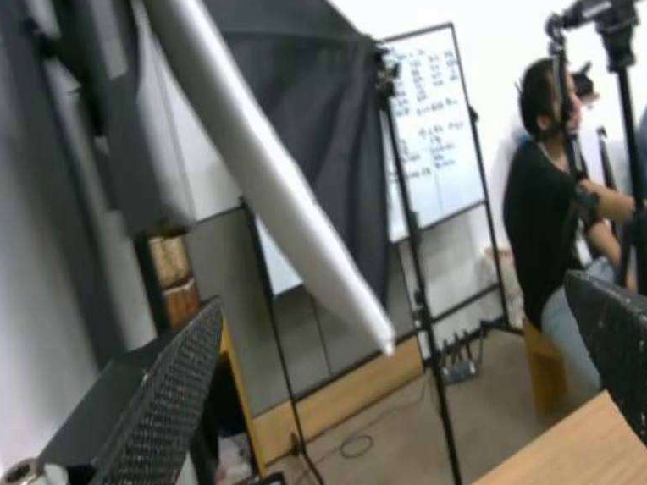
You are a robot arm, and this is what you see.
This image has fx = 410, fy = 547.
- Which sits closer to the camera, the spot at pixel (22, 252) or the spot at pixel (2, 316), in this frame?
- It's the spot at pixel (2, 316).
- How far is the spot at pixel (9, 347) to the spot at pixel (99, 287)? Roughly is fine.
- About 12 cm apart.
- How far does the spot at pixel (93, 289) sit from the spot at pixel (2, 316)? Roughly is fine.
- The distance is about 11 cm.
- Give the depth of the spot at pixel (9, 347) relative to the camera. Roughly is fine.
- Around 57 cm.
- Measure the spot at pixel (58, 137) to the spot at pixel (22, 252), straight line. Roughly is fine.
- approx 20 cm
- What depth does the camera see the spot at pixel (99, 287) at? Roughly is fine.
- 61 cm.
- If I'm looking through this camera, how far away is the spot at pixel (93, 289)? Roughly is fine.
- I'd say 60 cm.
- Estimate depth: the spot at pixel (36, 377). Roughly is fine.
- Its depth is about 64 cm.
